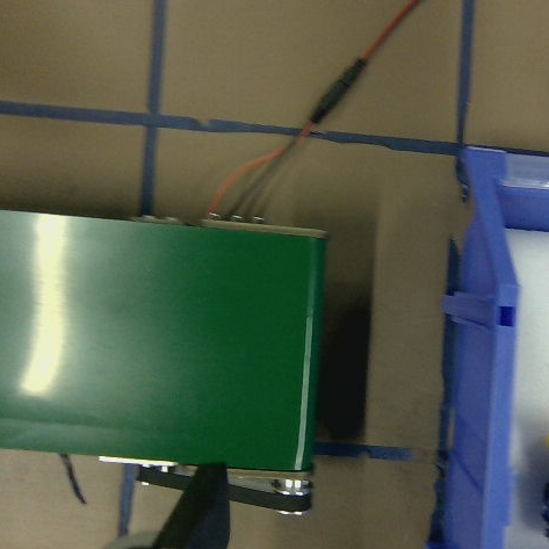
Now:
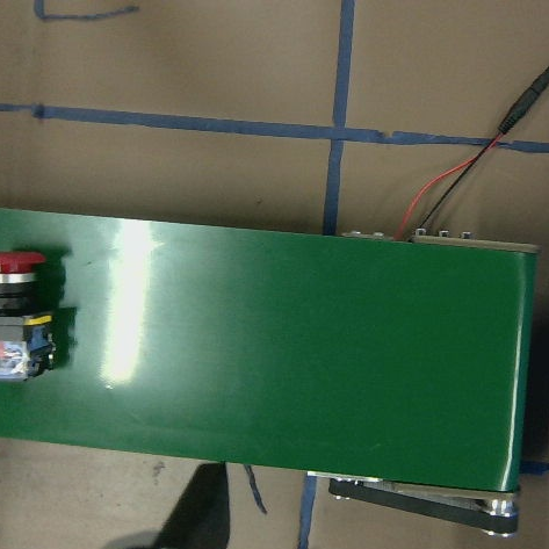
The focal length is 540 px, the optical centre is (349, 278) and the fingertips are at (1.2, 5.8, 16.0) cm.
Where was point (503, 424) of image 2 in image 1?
[294, 405]
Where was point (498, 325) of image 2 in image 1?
[288, 308]
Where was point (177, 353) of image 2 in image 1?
out of view
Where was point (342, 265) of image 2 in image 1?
[131, 248]
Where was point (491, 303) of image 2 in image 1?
[281, 287]
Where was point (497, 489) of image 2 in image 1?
[289, 468]
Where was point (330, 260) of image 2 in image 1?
[117, 243]
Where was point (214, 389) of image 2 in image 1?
[6, 374]
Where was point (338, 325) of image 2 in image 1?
[130, 308]
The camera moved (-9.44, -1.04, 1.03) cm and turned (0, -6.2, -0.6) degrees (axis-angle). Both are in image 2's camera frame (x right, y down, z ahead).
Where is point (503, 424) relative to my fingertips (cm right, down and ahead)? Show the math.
In image 1: (294, 405)
Lens distortion: small
With the camera's turn undone = (294, 405) rotated by (0, 6.2, 0.6) degrees = (351, 404)
Disparity in x = 351 - 503 = -152 px
Pixels from centre = 351 - 349 = 2 px
Depth = (focal length * move right - pixels from centre * move ahead) / disparity = (540 * (-9.44) - 2 * 1.03) / (-152) = (-5097.6 - 2.06) / (-152) = -5099.66 / (-152) = 33.6 cm
Right of the camera = (x - centre x) * depth / focal length = (503 - 349) * 33.6 / 540 = 9.6 cm
Down from the camera = (y - centre y) * depth / focal length = (424 - 278) * 33.6 / 540 = 9.1 cm
From the fingertips = (right, down, depth) - fingertips = (9.6, 9.1, 33.6) - (1.2, 5.8, 16.0) = (8.4, 3.3, 17.6) cm
If I closed now, would that point be between the fingertips? no
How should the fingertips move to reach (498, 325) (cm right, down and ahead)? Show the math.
In image 1: (288, 308)
Lens distortion: small
With the camera's turn undone = (288, 308) rotated by (0, 6.2, 0.6) degrees = (346, 307)
Disparity in x = 346 - 498 = -152 px
Pixels from centre = 346 - 349 = -3 px
Depth = (focal length * move right - pixels from centre * move ahead) / disparity = (540 * (-9.44) - (-3) * 1.03) / (-152) = (-5097.6 - (-3.09)) / (-152) = -5094.51 / (-152) = 33.5 cm
Right of the camera = (x - centre x) * depth / focal length = (498 - 349) * 33.5 / 540 = 9.2 cm
Down from the camera = (y - centre y) * depth / focal length = (325 - 278) * 33.5 / 540 = 2.9 cm
From the fingertips = (right, down, depth) - fingertips = (9.2, 2.9, 33.5) - (1.2, 5.8, 16.0) = (8.0, -2.9, 17.5) cm
If I closed now, would that point be between the fingertips? no
